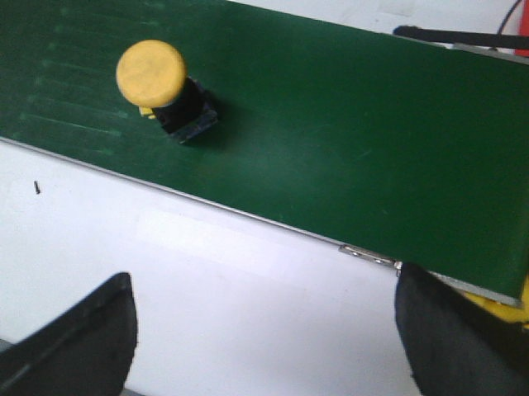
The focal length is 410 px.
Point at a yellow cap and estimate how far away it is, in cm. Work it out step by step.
Position in the image: (151, 73)
Edge pixels: (116, 73), (186, 73)
Span in the image = 186 - 116 = 70 px
True span: about 3.9 cm
Distance = focal length * true span / span in the image = 410 * 3.9 / 70 = 22.8 cm
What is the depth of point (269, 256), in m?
0.342
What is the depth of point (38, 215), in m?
0.372
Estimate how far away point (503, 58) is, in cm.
27.5
